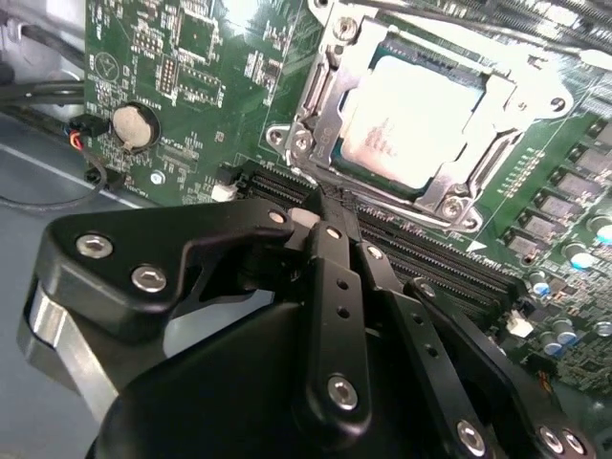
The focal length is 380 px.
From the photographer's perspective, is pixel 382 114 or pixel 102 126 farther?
pixel 102 126

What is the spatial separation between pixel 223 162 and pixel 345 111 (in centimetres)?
6.5

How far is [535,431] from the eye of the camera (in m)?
0.08

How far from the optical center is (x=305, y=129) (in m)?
0.16

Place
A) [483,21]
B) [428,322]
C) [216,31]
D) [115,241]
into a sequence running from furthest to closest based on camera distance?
[216,31]
[483,21]
[428,322]
[115,241]

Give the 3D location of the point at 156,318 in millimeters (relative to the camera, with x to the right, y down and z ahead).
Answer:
(-26, 16, 67)

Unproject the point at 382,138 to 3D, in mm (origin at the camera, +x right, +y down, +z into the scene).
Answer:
(31, -35, 150)

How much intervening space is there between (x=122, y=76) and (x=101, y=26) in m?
0.02

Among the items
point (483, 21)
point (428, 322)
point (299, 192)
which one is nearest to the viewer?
point (428, 322)

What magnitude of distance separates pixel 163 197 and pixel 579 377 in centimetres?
23.7

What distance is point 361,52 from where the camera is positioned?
137 mm

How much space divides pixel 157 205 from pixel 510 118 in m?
0.17

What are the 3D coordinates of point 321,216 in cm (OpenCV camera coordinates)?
(0.6, -0.4, 13.3)

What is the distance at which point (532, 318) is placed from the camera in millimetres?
163

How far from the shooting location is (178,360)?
0.06 m

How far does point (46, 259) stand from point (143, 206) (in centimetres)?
14.3

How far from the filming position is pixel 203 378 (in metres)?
0.06

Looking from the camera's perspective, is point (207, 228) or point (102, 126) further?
point (102, 126)

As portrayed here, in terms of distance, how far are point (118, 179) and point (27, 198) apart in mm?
41

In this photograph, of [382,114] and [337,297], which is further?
[382,114]

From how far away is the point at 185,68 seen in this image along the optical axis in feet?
0.54

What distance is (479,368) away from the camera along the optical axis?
9.6 cm

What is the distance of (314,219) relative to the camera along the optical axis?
130 millimetres
